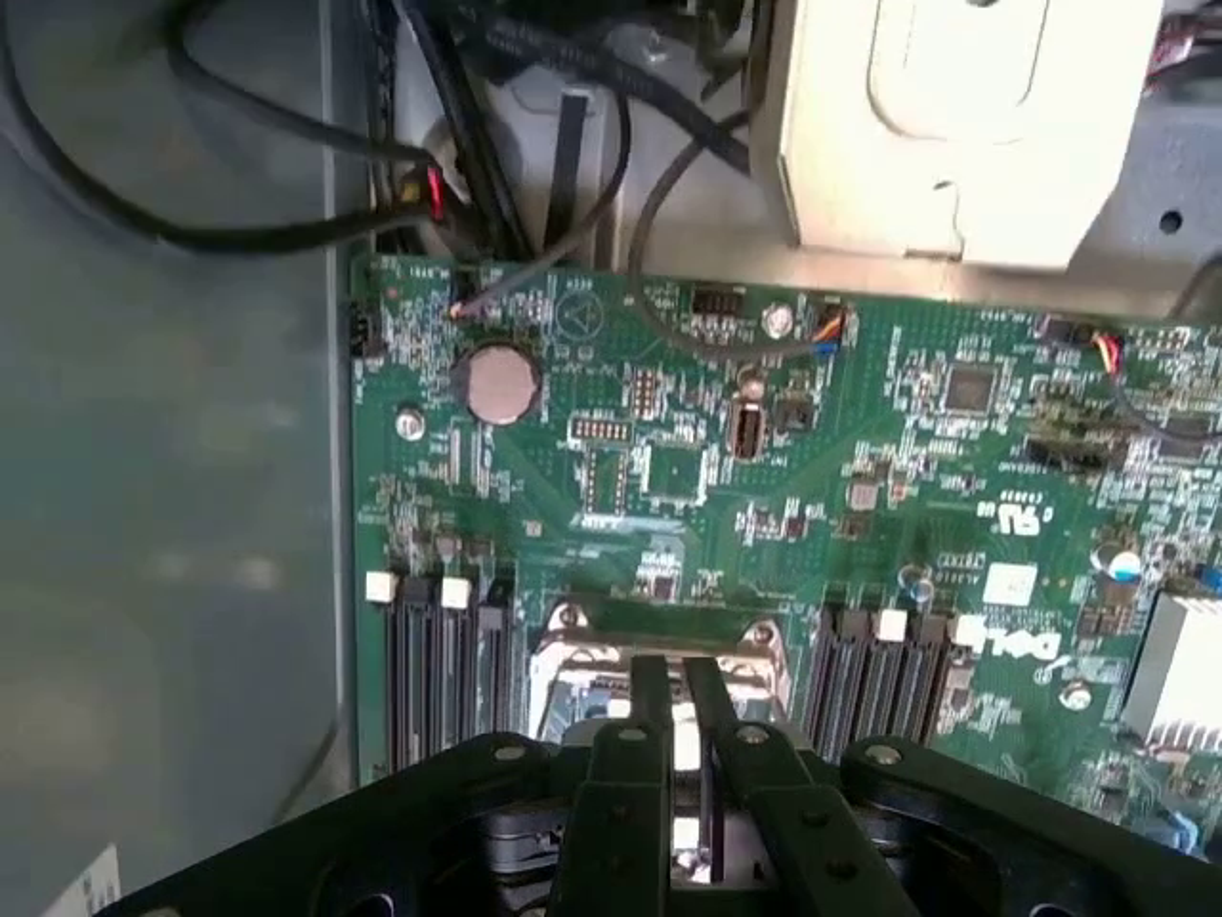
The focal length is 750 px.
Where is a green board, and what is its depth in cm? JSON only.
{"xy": [898, 488], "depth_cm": 20.0}
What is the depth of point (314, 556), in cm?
19.4
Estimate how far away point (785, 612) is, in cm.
21.3
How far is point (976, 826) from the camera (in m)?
0.088
